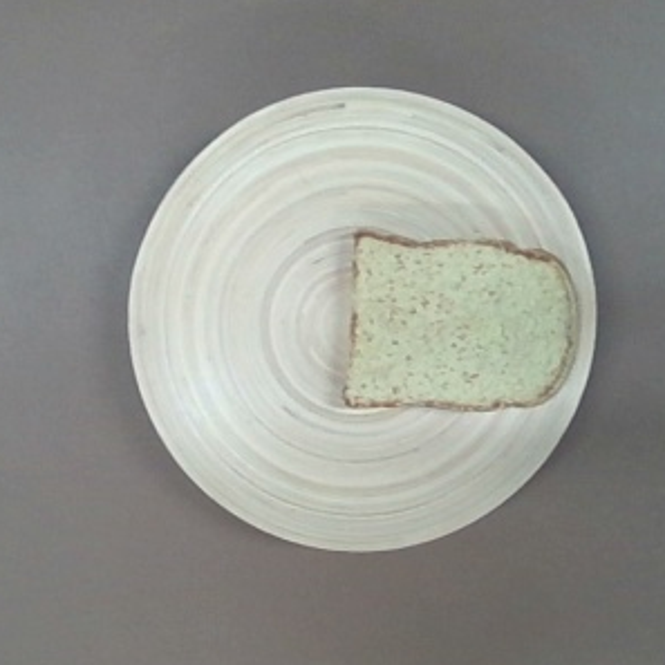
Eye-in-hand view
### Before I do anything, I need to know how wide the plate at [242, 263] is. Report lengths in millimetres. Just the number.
311

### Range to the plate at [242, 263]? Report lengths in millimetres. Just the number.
588

